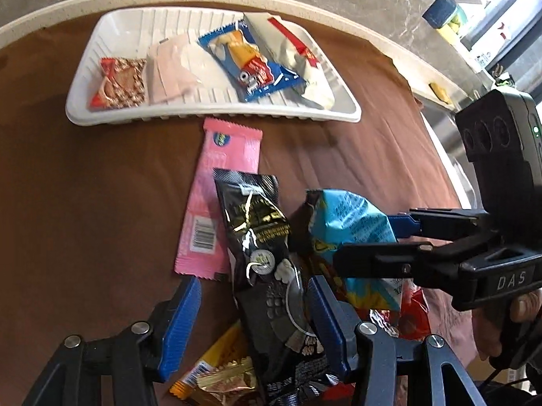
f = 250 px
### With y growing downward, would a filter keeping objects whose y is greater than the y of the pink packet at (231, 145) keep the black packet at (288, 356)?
yes

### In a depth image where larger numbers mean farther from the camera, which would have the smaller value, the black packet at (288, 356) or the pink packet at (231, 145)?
the black packet

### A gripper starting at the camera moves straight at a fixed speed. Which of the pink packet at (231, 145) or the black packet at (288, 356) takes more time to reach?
the pink packet

